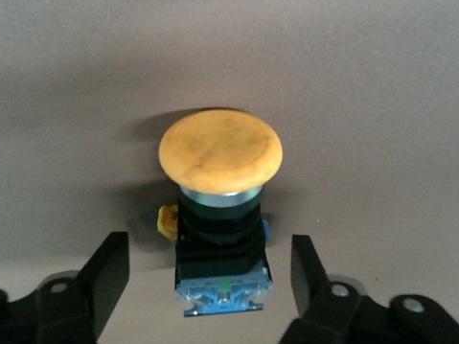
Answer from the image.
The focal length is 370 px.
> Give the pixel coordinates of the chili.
Chili not visible
> How far is the button from the end of the gripper fingers (cm)?
5.5
